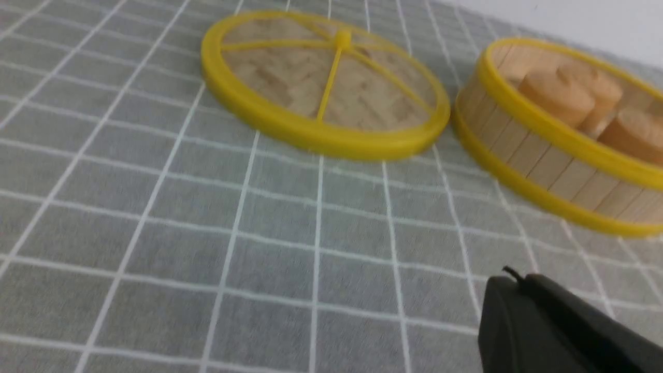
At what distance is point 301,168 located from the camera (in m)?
0.329

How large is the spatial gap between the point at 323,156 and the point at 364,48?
136 millimetres

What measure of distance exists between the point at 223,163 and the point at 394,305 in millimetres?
143

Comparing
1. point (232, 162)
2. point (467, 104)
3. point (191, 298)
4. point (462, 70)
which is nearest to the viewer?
point (191, 298)

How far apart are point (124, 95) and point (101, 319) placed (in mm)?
184

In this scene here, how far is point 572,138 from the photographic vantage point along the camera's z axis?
0.334 m

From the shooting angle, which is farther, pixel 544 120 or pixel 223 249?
pixel 544 120

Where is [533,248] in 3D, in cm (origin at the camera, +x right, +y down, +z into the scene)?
(14.2, 4.0, 33.4)

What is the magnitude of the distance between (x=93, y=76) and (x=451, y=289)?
0.290m

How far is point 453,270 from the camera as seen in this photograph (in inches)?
11.68

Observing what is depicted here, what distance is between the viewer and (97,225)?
0.248m

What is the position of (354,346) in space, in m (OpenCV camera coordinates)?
(0.011, 0.078, 0.237)

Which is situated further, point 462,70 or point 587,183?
point 462,70

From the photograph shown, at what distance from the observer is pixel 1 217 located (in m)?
0.235

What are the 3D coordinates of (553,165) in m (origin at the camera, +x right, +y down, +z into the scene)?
(0.165, -0.020, 0.351)

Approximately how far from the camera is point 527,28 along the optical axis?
0.736 m

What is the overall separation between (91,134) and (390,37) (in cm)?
37.2

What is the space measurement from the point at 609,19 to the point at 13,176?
807mm

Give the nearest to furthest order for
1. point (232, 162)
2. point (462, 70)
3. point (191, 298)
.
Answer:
point (191, 298) → point (232, 162) → point (462, 70)

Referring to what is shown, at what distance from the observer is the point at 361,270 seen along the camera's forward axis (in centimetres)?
27.5

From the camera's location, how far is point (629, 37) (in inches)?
29.30

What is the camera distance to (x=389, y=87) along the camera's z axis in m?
0.397

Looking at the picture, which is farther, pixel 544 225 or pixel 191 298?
pixel 544 225
